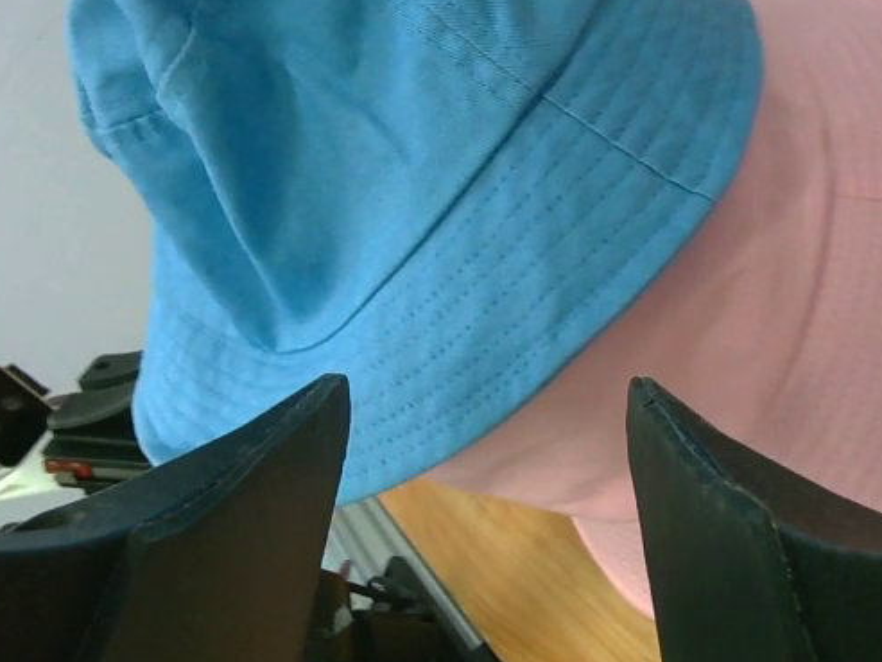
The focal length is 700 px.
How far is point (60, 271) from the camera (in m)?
0.63
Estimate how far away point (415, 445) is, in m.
0.19
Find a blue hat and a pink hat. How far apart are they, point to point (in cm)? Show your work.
Blue hat: at (420, 119), depth ≈ 18.1 cm
Pink hat: at (841, 316), depth ≈ 19.7 cm
Gap across the image ≈ 12.8 cm
Depth gap = 19.7 - 18.1 = 1.6 cm
Straight-line distance = sqrt(gap across the image^2 + depth gap^2) = sqrt(12.8^2 + 1.6^2) = 12.9 cm
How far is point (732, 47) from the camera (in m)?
0.19
